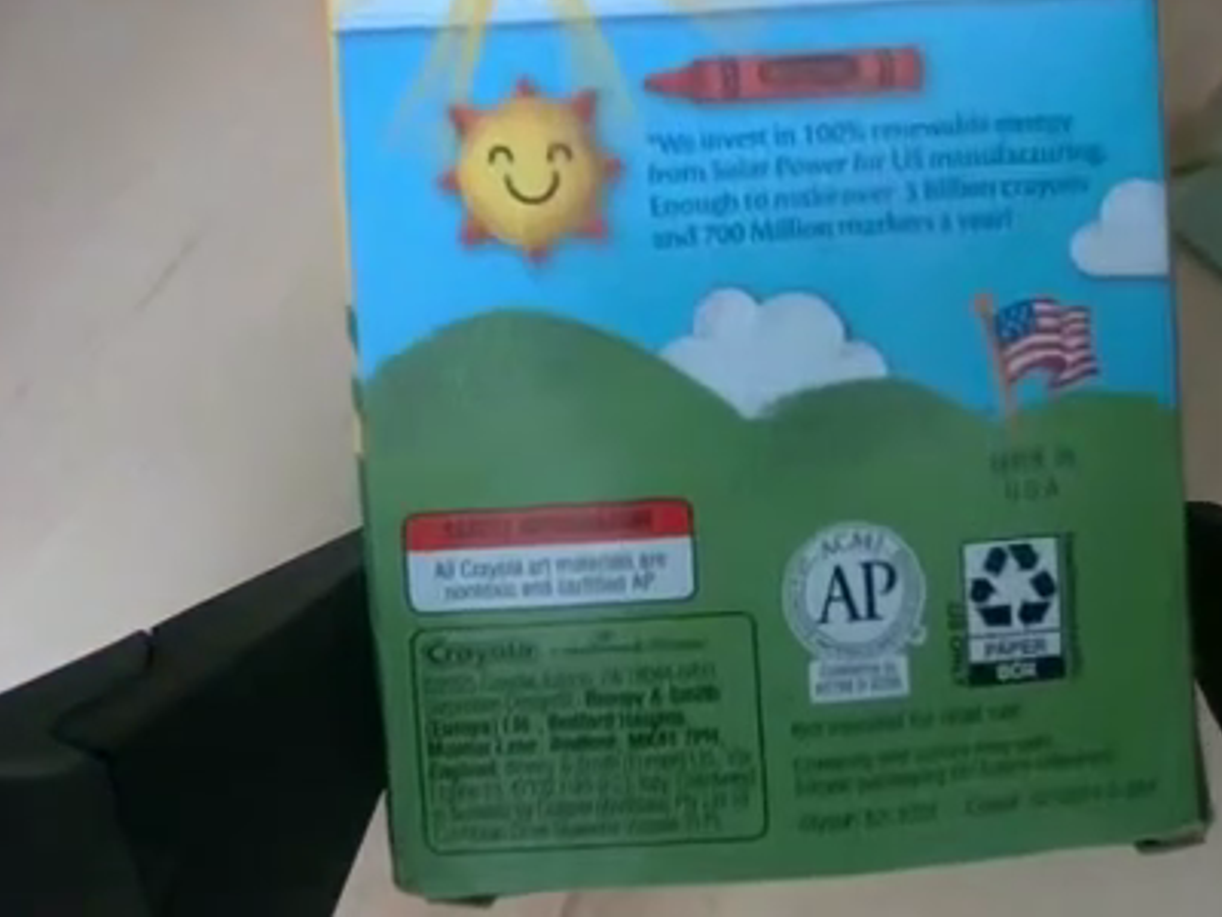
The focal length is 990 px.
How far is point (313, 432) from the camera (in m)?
0.11
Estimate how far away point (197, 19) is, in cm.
10.5
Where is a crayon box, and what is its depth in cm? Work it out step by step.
Pixel: (750, 56)
Edges: (357, 360), (1171, 310)
Size in the image = √((1171 - 357)² + (360 - 310)²) = 816 px
Physical size ≈ 6.8 cm
Distance from the camera = focal length · physical size / size in the image = 990 · 6.8 / 816 = 8.2 cm
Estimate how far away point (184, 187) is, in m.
0.11
